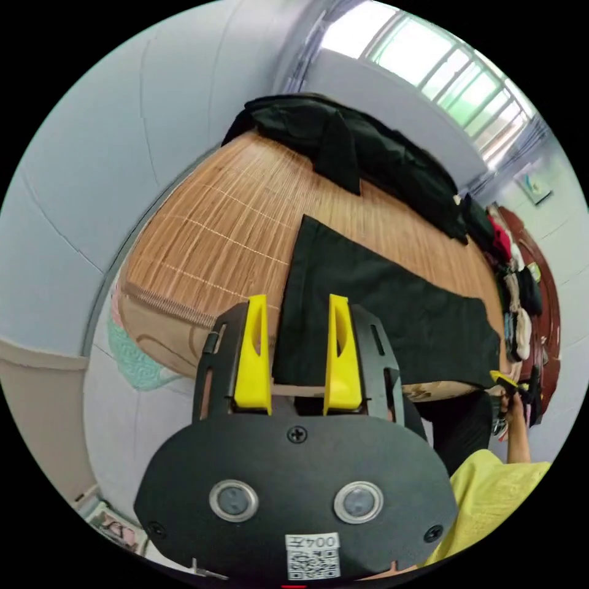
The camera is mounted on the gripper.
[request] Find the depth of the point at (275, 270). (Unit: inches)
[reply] 8.9 in.
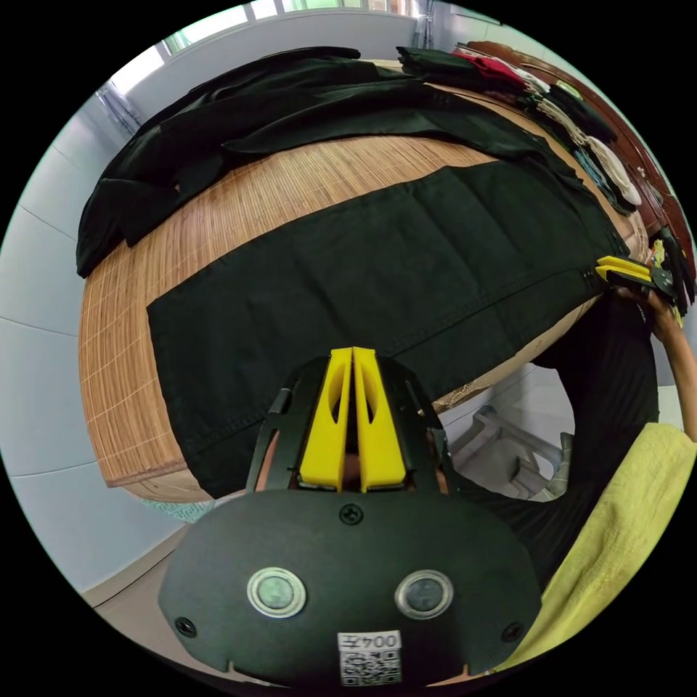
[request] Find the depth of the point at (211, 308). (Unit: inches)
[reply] 7.1 in.
